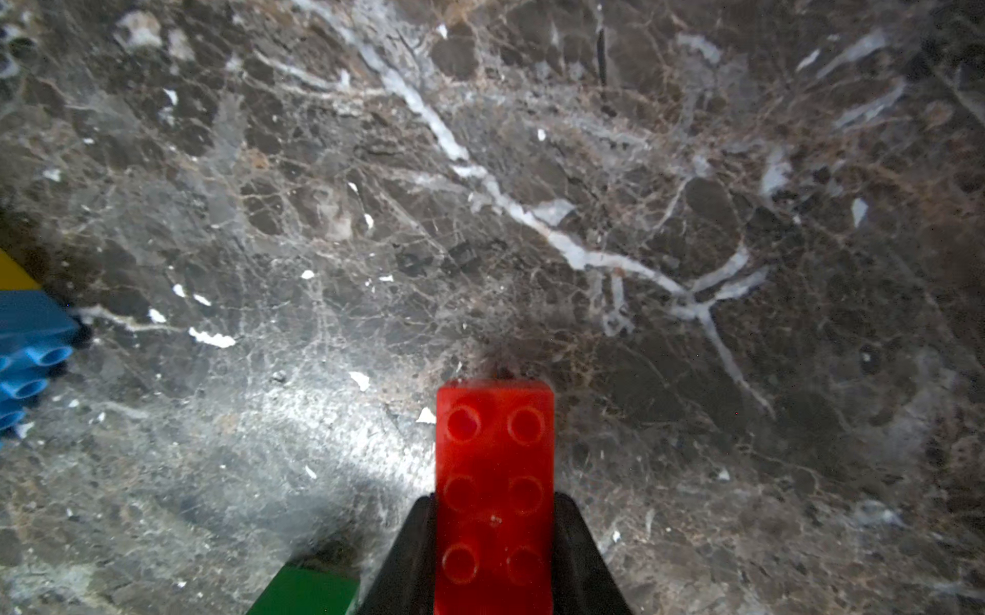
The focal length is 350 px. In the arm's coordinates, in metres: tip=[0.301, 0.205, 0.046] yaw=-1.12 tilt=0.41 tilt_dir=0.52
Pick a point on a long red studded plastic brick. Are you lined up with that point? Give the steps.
Long red studded plastic brick: at (494, 483)
Where the gripper would land: (490, 513)
Error right in the image ≈ 0.001 m
Error up in the image ≈ 0.012 m
Image right, in the arm's axes = (cos(yaw), sin(yaw)) = (cos(-1.12), sin(-1.12)) = (0.436, -0.900)
Image up, in the arm's axes = (-sin(yaw), cos(yaw)) = (0.900, 0.436)
Move = error right × image right + error up × image up = 0.001 × (0.436, -0.900) + 0.012 × (0.900, 0.436) = (0.011, 0.004) m
Goal = tip + move = (0.301, 0.205) + (0.011, 0.004) = (0.312, 0.209) m
Length of the move = √(0.011² + 0.004²) = 0.012 m
Lined up (within 0.02 m)? 0.012 < 0.02, so yes
